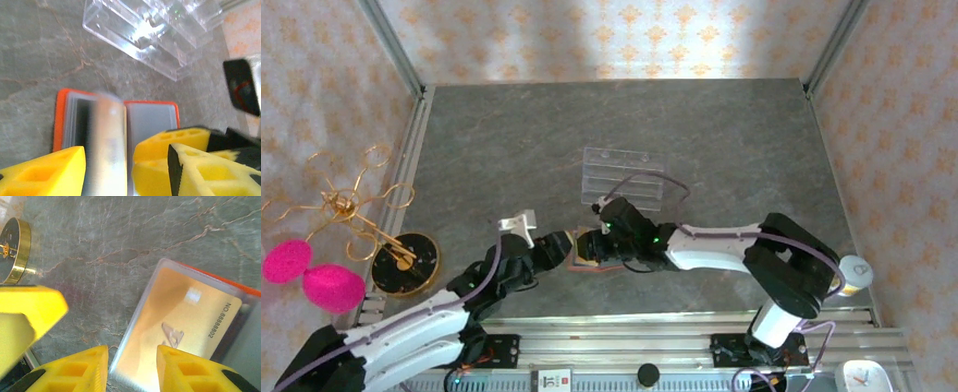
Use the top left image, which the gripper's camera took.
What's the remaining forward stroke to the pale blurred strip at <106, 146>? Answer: 6.0 centimetres
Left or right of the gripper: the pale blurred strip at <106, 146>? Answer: left
